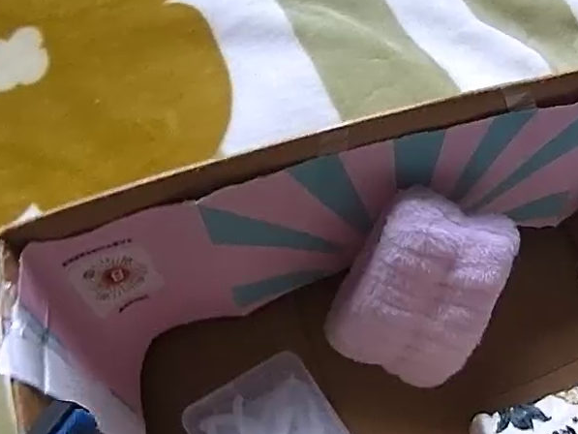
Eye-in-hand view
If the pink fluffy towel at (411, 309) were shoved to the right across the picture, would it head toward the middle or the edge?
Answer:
the edge
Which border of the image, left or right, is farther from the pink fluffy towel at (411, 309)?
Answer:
left
